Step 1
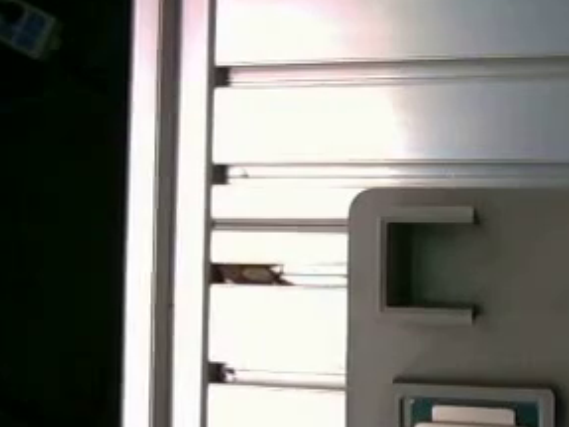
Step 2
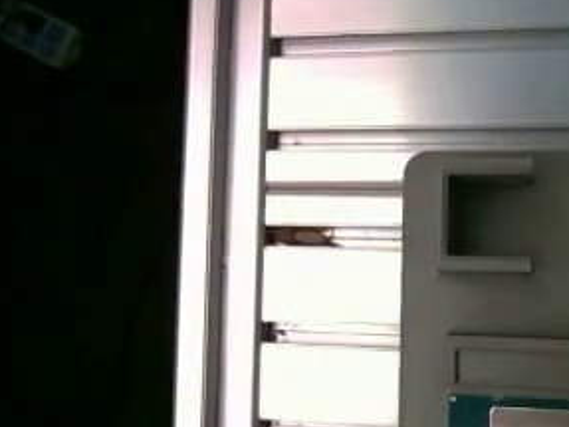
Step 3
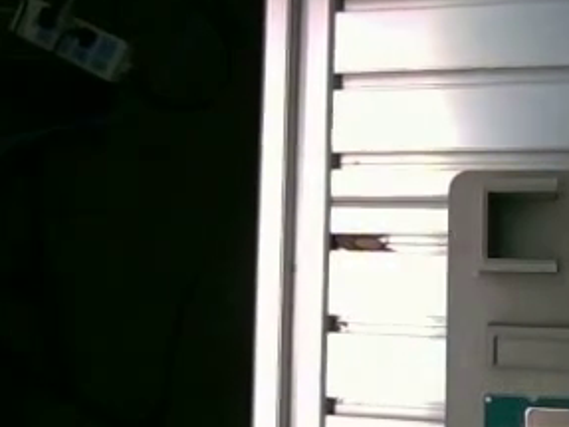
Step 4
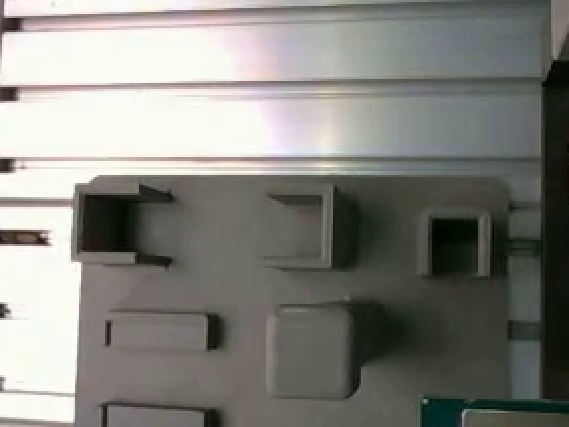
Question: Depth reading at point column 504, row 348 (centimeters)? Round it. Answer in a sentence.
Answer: Measured from the camera, point column 504, row 348 is 35cm away.

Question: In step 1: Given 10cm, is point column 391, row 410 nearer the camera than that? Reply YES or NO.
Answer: NO.

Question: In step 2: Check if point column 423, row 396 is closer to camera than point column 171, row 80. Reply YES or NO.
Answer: YES.

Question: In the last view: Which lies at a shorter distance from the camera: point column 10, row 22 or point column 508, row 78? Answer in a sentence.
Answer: Between point column 10, row 22 and point column 508, row 78, the one closer to the camera is point column 508, row 78.

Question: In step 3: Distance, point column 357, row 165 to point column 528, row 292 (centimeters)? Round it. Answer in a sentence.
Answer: The estimated distance from point column 528, row 292 to point column 357, row 165 is 10cm.

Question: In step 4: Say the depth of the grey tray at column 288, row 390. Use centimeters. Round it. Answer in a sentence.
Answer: The image puts the grey tray at column 288, row 390 at a depth of 24cm.

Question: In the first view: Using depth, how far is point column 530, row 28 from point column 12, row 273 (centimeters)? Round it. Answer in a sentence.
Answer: Point column 530, row 28 and point column 12, row 273 sit about 112cm from each other.

